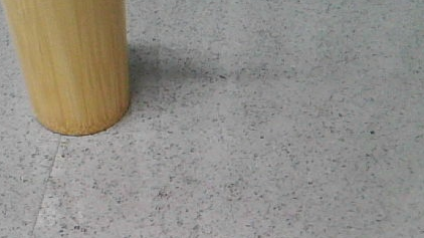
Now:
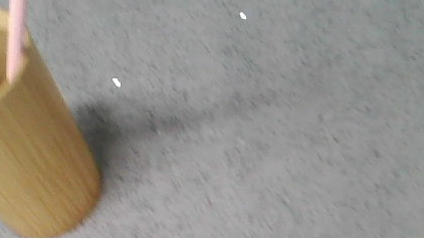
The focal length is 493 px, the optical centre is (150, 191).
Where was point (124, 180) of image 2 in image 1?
[149, 106]
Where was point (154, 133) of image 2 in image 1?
[184, 77]
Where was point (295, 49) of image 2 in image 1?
[320, 44]
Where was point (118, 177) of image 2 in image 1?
[144, 102]
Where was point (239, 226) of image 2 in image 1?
[244, 160]
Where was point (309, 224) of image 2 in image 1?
[305, 171]
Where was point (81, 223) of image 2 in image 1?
[105, 130]
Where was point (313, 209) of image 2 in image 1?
[310, 161]
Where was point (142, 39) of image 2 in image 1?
[189, 8]
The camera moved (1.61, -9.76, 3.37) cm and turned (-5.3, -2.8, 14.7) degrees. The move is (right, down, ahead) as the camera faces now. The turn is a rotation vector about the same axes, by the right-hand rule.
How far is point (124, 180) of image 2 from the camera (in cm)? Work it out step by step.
Same point in image 1: (149, 106)
Lens distortion: small
Without the rotation = (149, 106) rotated by (5.3, 2.8, -14.7) degrees = (145, 59)
Parallax in y = 59 − 180 = -121 px
Pixels from centre = 59 − 191 = -132 px
Depth = (focal length × move down − pixels from centre × move ahead) ÷ parallax = (493 × (-9.76) − (-132) × 3.37) ÷ (-121) = (-4811.68 − (-444.84)) ÷ (-121) = -4366.84 ÷ (-121) = 36.1 cm
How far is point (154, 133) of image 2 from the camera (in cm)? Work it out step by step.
Same point in image 1: (184, 77)
Lens distortion: small
Without the rotation = (184, 77) rotated by (5.3, 2.8, -14.7) degrees = (172, 20)
Parallax in y = 20 − 133 = -113 px
Pixels from centre = 20 − 191 = -171 px
Depth = (focal length × move down − pixels from centre × move ahead) ÷ parallax = (493 × (-9.76) − (-171) × 3.37) ÷ (-113) = (-4811.68 − (-576.27)) ÷ (-113) = -4235.41 ÷ (-113) = 37.5 cm
